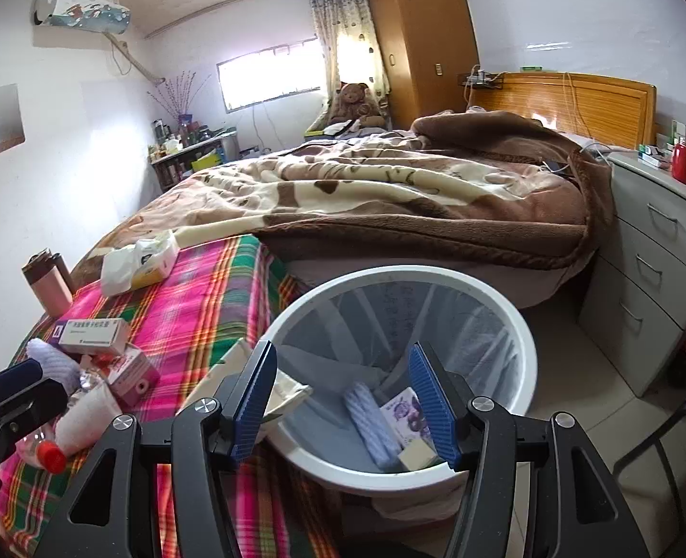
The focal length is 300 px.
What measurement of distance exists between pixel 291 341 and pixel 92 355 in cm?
23.0

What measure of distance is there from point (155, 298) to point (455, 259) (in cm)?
51.8

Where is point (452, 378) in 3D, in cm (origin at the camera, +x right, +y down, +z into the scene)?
(3.7, 3.4, 9.1)

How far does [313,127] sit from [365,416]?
2.424 m

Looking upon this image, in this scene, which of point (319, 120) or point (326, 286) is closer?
point (326, 286)

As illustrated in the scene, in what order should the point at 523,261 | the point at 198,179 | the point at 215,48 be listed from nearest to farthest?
1. the point at 523,261
2. the point at 198,179
3. the point at 215,48

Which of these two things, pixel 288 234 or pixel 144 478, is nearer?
pixel 144 478

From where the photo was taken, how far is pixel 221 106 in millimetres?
2225

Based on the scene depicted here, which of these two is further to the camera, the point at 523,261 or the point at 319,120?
the point at 319,120

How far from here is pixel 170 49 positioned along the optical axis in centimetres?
180.2

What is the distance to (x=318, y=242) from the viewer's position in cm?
53.2

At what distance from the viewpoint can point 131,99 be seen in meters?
1.644

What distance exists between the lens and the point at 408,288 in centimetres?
33.0

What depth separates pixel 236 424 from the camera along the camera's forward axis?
0.236 feet

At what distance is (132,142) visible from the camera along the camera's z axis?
173.2 centimetres

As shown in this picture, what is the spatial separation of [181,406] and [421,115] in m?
2.054

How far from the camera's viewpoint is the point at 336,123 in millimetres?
2285

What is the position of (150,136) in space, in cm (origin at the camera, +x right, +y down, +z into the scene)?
(-169.8, -125.1, 198.1)

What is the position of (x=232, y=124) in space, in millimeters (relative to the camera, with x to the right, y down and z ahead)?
(-1018, -1420, 2329)

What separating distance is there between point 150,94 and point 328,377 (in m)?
2.977

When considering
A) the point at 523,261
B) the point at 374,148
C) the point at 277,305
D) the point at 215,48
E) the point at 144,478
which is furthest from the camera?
the point at 215,48

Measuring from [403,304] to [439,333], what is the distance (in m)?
0.054

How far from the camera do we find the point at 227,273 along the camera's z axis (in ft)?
1.276
